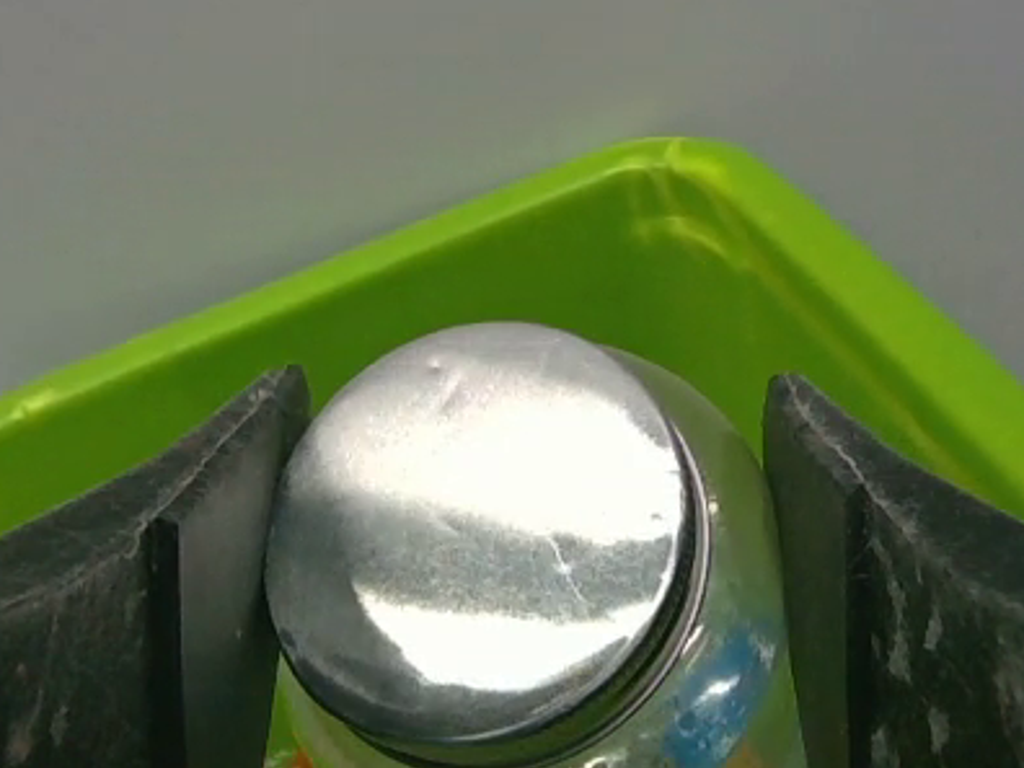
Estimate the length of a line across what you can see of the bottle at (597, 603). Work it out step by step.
Real size: about 5.9 cm
Edges: (282, 644), (779, 580)
Apparent size = sqrt((779 - 282)^2 + (644 - 580)^2) = 501 px
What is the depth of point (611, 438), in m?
0.113
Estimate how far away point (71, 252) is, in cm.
31.8
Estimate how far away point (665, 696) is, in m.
0.110
